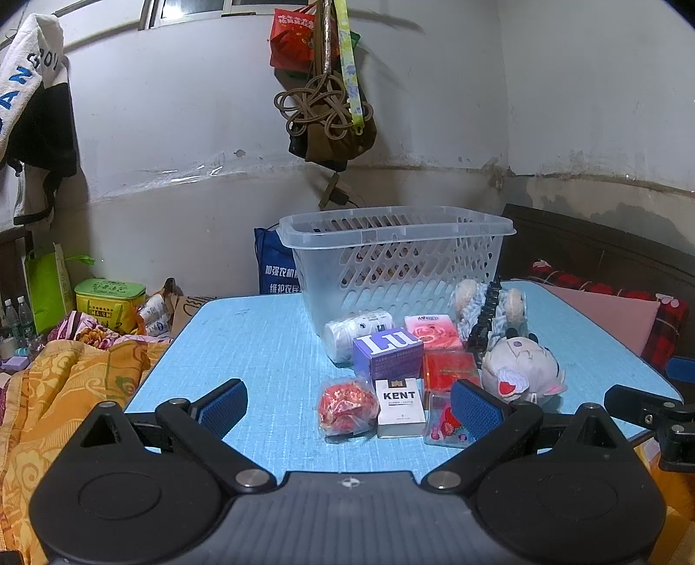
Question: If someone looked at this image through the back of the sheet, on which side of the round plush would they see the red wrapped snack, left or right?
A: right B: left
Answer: A

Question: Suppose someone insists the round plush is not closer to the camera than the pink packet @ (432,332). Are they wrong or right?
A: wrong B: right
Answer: A

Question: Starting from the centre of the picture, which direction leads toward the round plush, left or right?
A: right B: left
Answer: A

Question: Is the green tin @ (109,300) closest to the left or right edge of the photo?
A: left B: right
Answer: A

